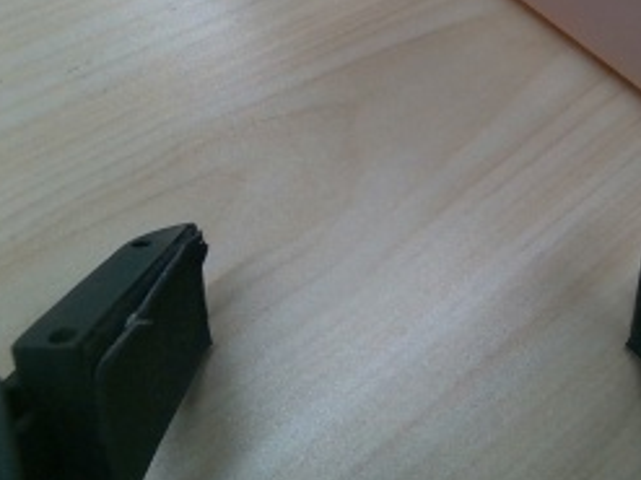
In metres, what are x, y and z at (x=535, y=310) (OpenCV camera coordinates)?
(0.042, 0.014, 0.107)

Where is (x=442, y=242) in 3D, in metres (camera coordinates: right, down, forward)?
(0.025, 0.000, 0.114)

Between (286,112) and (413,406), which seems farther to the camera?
(286,112)

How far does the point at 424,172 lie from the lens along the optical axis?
122 millimetres

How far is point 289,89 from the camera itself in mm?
134

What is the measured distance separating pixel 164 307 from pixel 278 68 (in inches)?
3.05

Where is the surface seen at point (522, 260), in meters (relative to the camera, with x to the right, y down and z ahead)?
(0.041, 0.004, 0.111)

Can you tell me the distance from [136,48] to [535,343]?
0.116 metres

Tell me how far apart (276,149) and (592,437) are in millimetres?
85

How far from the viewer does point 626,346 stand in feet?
0.336

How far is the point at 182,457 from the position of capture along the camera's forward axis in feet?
0.326

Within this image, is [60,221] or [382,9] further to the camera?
[382,9]

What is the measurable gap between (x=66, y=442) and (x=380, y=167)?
80mm

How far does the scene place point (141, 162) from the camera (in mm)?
127

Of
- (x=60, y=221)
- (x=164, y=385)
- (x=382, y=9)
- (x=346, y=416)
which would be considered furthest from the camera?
(x=382, y=9)

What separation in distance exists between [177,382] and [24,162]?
2.88 inches

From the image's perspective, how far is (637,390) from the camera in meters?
0.099

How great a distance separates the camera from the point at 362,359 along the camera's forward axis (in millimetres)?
105

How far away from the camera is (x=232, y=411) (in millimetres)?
102

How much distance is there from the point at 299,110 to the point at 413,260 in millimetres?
46

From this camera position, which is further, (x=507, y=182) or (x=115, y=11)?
(x=115, y=11)

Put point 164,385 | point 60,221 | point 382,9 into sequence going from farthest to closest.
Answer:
point 382,9, point 60,221, point 164,385

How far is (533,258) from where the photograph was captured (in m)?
0.111
